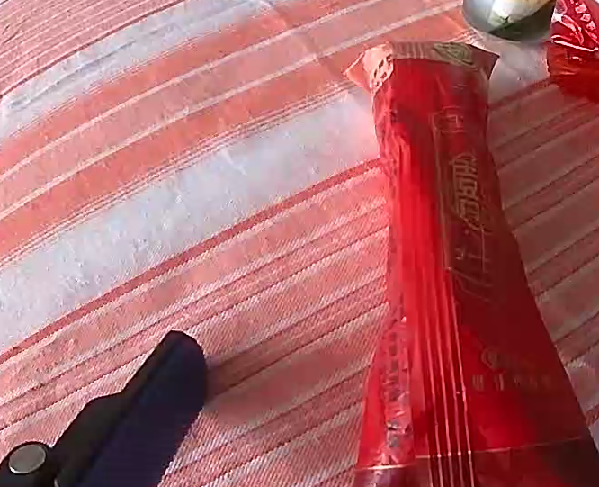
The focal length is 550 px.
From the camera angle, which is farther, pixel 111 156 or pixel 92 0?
pixel 92 0

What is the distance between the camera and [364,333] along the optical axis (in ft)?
0.388

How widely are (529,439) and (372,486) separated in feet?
0.078

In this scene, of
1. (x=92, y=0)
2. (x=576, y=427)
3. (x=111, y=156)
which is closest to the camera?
(x=576, y=427)

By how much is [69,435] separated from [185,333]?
46mm

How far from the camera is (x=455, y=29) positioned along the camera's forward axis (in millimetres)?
163

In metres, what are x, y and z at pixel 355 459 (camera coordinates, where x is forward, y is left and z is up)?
(0.105, -0.010, -0.043)

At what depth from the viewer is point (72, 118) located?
0.569 feet

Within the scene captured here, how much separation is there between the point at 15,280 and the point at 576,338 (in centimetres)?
14.6

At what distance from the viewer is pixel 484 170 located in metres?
0.100

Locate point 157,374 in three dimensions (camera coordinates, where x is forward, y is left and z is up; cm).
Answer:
(10.3, 2.8, -2.5)

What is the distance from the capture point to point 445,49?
12.3 cm

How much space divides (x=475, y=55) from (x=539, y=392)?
86 millimetres

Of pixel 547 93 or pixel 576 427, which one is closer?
pixel 576 427

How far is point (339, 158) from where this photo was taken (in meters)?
0.143

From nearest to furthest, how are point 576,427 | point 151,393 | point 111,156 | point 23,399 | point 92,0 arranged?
point 576,427 < point 151,393 < point 23,399 < point 111,156 < point 92,0

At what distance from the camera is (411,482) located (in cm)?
7.3

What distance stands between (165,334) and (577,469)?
0.085m

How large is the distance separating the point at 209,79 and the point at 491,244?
113 millimetres

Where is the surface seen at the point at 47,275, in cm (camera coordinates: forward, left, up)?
(14.3, 7.1, -1.0)

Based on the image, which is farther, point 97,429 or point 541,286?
point 541,286

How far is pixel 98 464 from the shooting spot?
79 millimetres

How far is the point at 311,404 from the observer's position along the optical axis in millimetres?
113
